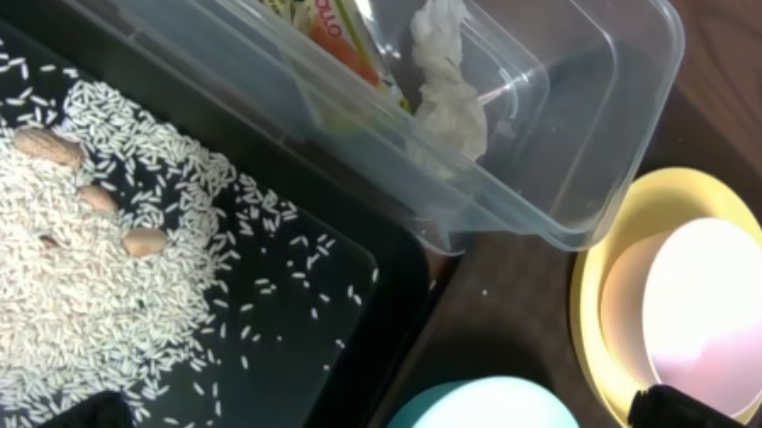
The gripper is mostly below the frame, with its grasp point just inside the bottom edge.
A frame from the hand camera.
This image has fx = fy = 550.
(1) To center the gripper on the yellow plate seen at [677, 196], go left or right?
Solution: right
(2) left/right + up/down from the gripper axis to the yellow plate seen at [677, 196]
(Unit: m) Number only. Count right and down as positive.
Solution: [0.203, 0.074]
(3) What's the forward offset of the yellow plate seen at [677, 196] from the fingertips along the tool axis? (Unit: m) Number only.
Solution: 0.272
